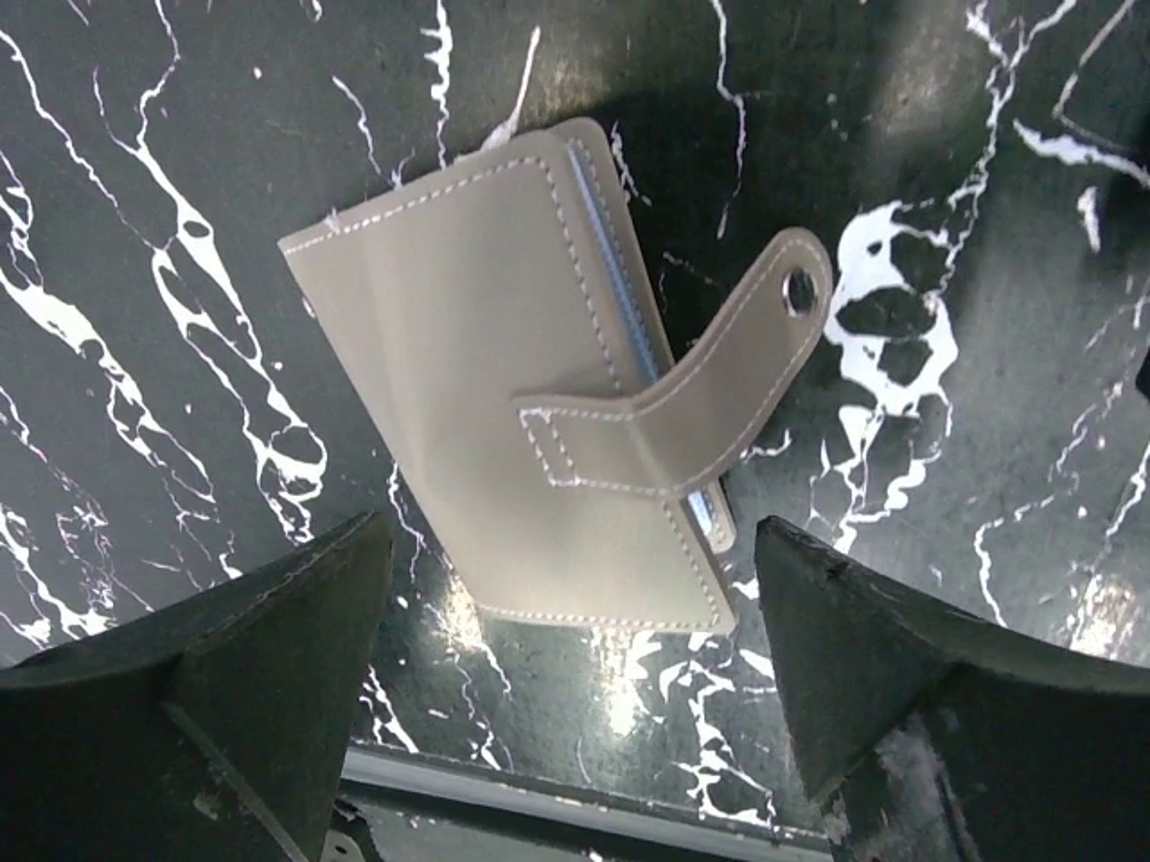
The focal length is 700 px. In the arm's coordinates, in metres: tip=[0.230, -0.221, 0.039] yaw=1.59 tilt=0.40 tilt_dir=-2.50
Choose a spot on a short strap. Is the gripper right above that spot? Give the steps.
Short strap: pixel (665, 440)
Where the gripper would land: (568, 528)
Error right in the image ~ 0.020 m
Error up in the image ~ 0.035 m
Image right, in the arm's axes = (cos(yaw), sin(yaw)) = (cos(1.59), sin(1.59)) = (-0.019, 1.000)
Image up, in the arm's axes = (-sin(yaw), cos(yaw)) = (-1.000, -0.019)
Move = error right * image right + error up * image up = 0.020 * (-0.019, 1.000) + 0.035 * (-1.000, -0.019) = (-0.035, 0.019) m
Goal = tip + move = (0.230, -0.221) + (-0.035, 0.019) = (0.195, -0.202) m
Length of the move = sqrt((-0.035)**2 + 0.019**2) = 0.040 m
Lined up (within 0.02 m)? 0.040 >= 0.02, so no
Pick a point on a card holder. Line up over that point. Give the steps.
Card holder: pixel (480, 297)
Where the gripper would land: (568, 528)
Error right in the image ~ -0.016 m
Error up in the image ~ 0.051 m
Image right, in the arm's axes = (cos(yaw), sin(yaw)) = (cos(1.59), sin(1.59)) = (-0.019, 1.000)
Image up, in the arm's axes = (-sin(yaw), cos(yaw)) = (-1.000, -0.019)
Move = error right * image right + error up * image up = -0.016 * (-0.019, 1.000) + 0.051 * (-1.000, -0.019) = (-0.051, -0.017) m
Goal = tip + move = (0.230, -0.221) + (-0.051, -0.017) = (0.179, -0.238) m
Length of the move = sqrt((-0.051)**2 + (-0.017)**2) = 0.054 m
Lined up to begin with (within 0.02 m)? 0.054 >= 0.02, so no
